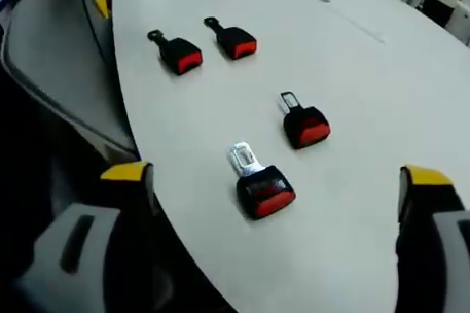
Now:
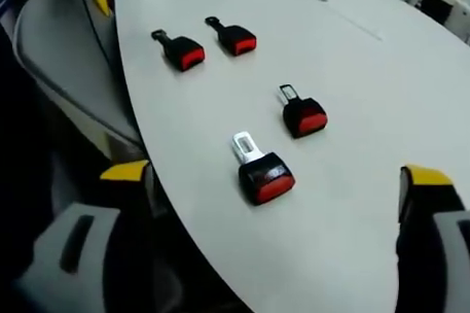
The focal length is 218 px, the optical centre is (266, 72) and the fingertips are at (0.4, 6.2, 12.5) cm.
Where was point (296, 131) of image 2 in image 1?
[297, 142]
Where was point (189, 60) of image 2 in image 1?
[186, 63]
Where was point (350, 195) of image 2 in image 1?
[350, 206]
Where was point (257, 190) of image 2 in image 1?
[256, 204]
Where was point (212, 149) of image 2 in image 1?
[209, 160]
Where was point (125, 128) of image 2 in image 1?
[119, 136]
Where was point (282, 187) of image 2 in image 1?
[282, 202]
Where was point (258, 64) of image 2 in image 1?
[258, 68]
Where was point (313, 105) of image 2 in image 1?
[315, 114]
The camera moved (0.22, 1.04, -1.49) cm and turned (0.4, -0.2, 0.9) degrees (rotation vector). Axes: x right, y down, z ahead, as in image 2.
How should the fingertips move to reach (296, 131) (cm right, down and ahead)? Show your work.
Match in image 1: (297, 142)
Lens distortion: too large to triangulate
Depth ≈ 26.7 cm
Right of the camera ≈ 3.8 cm
Down from the camera ≈ 7.4 cm
From the fingertips = (right, down, depth) - fingertips = (3.8, 7.4, 26.7) - (0.4, 6.2, 12.5) = (3.4, 1.2, 14.2) cm
Between the fingers? no
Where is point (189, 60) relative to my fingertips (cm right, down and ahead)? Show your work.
Match in image 1: (186, 63)
Lens distortion: small
Corrected for the turn = (186, 63) rotated by (-0.4, 0.2, -0.9) degrees = (187, 66)
Disparity in y = 66 - 60 = 6 px, too small to triangulate
Depth ≈ 33.5 cm
Right of the camera ≈ -12.3 cm
Down from the camera ≈ -2.0 cm
From the fingertips = (right, down, depth) - fingertips = (-12.3, -2.0, 33.5) - (0.4, 6.2, 12.5) = (-12.7, -8.2, 21.0) cm
Between the fingers? no
